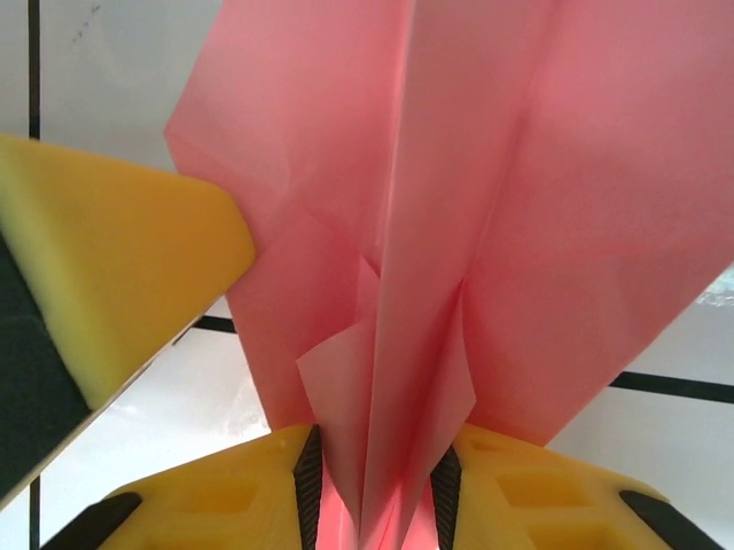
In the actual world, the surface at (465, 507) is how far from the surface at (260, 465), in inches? 1.3
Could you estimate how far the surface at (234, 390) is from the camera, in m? 0.121
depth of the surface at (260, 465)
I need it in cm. 7.2
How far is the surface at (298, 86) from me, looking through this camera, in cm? 11.0
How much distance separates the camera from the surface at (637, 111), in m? 0.093
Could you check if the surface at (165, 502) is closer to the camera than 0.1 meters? Yes
